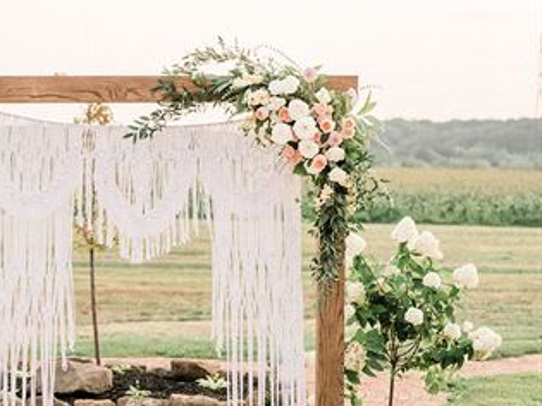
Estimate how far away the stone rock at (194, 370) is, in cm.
1250.0
